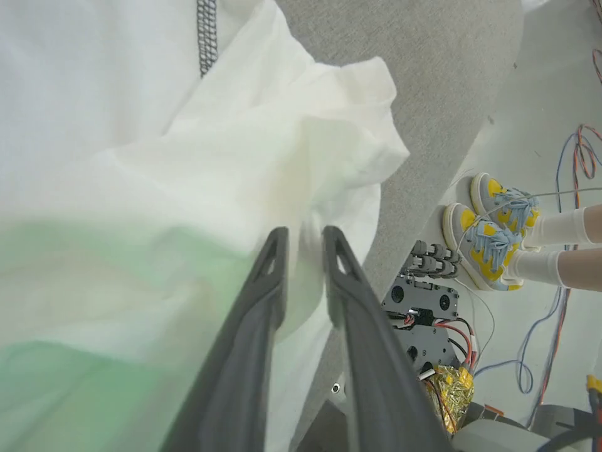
Input: Could you tell me how far apart pixel column 318, row 44 and pixel column 498, row 44 really are in cm? Leave out the unit.
Output: 21
Input: How far from the camera would you say pixel column 498, row 44 is in cm? Leave out the unit.
Output: 27
Input: distance camera pixel column 97, row 22
Answer in cm. Leave out the unit.
Output: 11
Input: What's the camera depth reading for pixel column 406, row 64 in cm? Leave out the unit.
Output: 20
Input: Find the distance between pixel column 318, row 44 and the camera. Answer in cm. Leave out the unit.
Output: 16
Input: Depth order question: does pixel column 9, row 69 come after pixel column 426, row 39 going away from the camera?
Output: No.
Input: What distance separates pixel column 9, row 69 from pixel column 262, row 188 in cm? Leave out the unit.
Output: 9
Input: Compute the depth of pixel column 262, row 188 in camera coordinates. Answer in cm. Leave out the unit.
Output: 13
